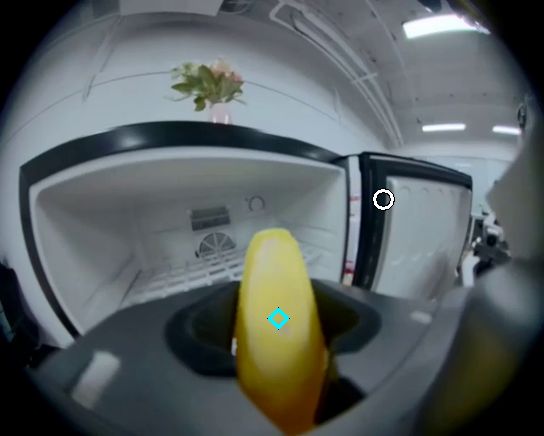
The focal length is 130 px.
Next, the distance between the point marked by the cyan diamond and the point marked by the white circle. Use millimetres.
208
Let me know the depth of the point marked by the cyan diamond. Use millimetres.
67
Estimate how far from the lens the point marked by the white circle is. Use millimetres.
158
